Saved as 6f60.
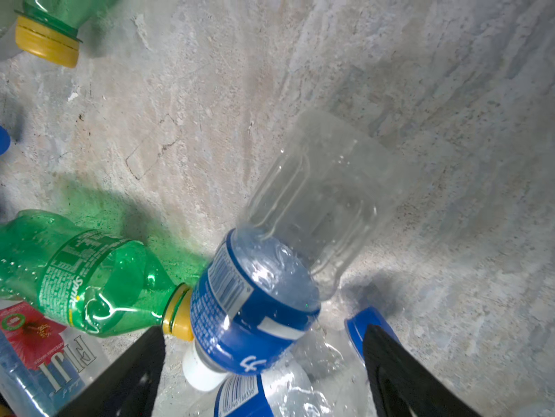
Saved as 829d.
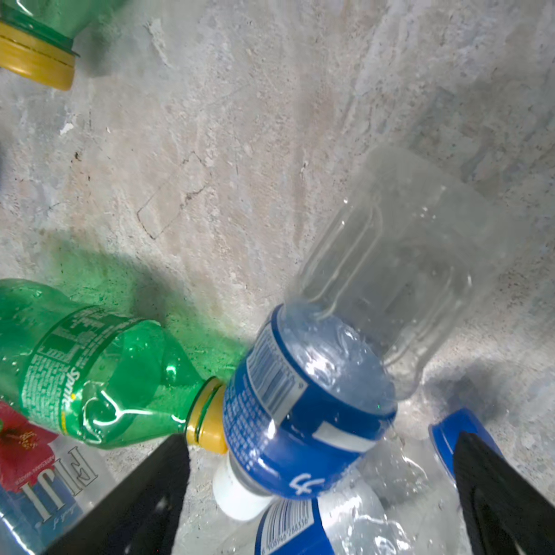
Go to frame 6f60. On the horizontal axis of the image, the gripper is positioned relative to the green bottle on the right.
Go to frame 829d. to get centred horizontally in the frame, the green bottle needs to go right.
